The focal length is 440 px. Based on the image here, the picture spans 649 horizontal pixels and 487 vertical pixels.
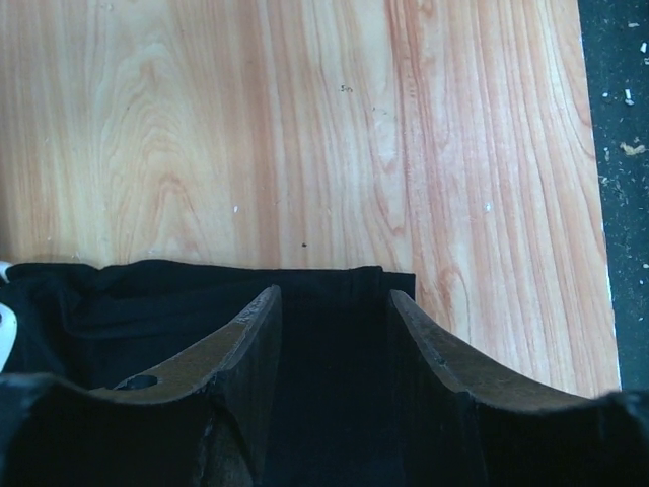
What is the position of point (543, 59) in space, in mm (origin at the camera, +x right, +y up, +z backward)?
(81, 68, -159)

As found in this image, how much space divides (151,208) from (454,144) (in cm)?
12.6

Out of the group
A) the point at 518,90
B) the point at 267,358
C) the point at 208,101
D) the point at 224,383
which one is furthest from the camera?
the point at 208,101

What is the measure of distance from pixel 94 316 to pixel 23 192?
68 mm

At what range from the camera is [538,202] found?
15.9 centimetres

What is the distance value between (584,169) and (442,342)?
0.102m

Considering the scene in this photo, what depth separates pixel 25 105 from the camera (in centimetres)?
19.9

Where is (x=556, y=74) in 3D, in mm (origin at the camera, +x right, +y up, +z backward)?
(85, 62, -158)

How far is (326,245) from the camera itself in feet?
0.569

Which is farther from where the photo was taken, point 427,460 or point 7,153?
point 7,153

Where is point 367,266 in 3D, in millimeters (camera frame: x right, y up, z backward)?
(17, -9, -170)

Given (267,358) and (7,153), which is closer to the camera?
(267,358)

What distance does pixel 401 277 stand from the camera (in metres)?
0.167

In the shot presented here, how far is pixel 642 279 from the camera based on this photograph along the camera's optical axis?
170 mm

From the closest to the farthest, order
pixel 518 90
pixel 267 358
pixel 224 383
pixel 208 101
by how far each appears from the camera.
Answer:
pixel 224 383 < pixel 267 358 < pixel 518 90 < pixel 208 101

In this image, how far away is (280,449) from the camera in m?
0.172

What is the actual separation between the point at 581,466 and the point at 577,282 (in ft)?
0.446

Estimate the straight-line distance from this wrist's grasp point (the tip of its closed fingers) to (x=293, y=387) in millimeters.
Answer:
46

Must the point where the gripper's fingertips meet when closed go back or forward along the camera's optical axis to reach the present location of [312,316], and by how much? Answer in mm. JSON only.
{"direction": "forward", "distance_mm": 22}

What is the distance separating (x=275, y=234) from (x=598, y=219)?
12.1cm

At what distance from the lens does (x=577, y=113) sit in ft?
0.514

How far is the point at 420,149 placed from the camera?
16.7cm

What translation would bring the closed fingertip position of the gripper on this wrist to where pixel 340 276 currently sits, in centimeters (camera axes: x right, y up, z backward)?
(0.3, 0.6, -2.1)

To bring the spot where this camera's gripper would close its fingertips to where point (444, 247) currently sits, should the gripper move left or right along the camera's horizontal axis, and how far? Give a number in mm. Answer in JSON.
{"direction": "right", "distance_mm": 42}

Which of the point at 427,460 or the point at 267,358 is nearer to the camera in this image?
the point at 427,460

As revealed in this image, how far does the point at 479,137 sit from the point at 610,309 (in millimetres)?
79

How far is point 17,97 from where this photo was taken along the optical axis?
20.0cm
